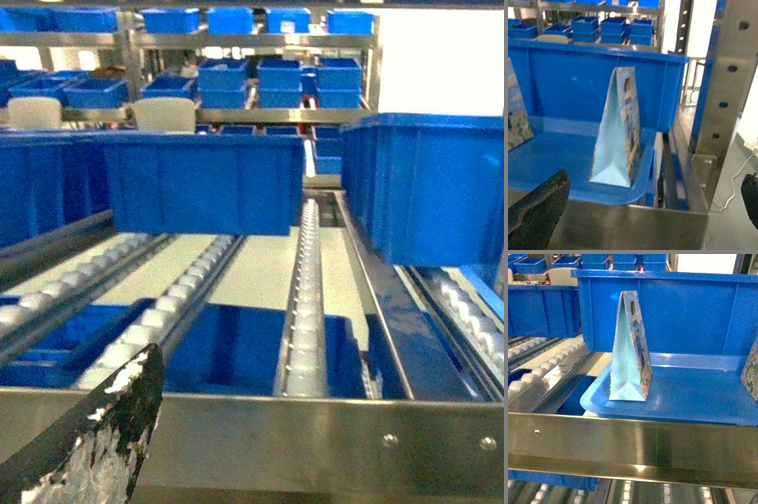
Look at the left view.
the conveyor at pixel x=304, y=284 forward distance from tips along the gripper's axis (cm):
34.9
